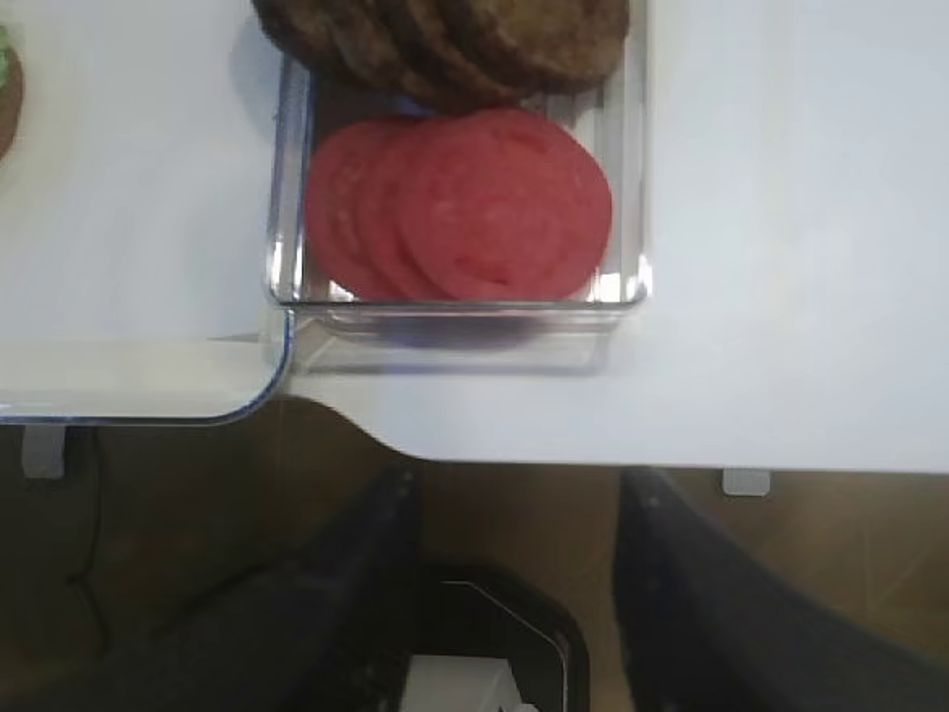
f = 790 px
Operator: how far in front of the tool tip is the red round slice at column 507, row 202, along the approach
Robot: about 0.193 m
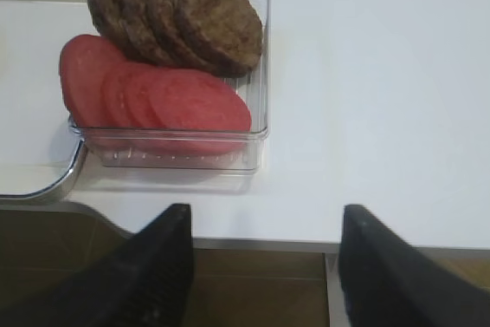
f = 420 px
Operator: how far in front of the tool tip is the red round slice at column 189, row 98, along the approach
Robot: about 0.210 m
